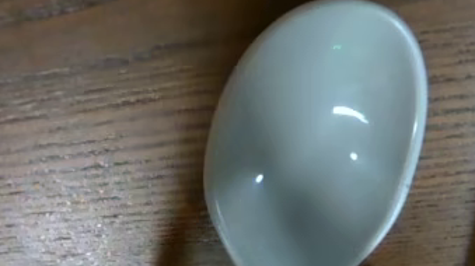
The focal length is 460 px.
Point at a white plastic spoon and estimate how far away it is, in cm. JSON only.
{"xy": [314, 143], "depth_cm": 7.1}
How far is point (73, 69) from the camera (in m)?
0.075
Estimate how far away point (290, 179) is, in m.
0.074
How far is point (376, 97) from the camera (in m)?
0.067
